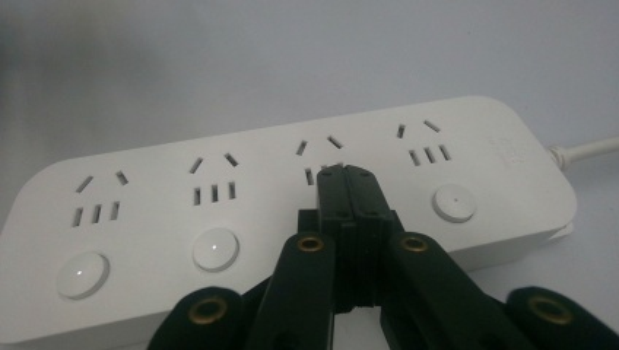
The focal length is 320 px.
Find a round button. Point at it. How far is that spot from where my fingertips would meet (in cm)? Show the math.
Where the fingertips would meet: pixel (334, 193), depth ≈ 11.2 cm
Round button: pixel (215, 244), depth ≈ 10.5 cm
Forward = object depth - fingertip depth = 10.5 - 11.2 = -0.7 cm
Right of the fingertips ≈ -4.0 cm
Down from the fingertips ≈ 1.7 cm
Straight-line distance = sqrt(forward^2 + right^2 + down^2) = sqrt((-0.7)^2 + (-4.0)^2 + 1.7^2) = 4.4 cm
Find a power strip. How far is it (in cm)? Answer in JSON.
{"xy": [140, 225], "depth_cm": 11.1}
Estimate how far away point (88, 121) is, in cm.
18.3
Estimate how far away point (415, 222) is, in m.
0.110
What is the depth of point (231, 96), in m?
0.193
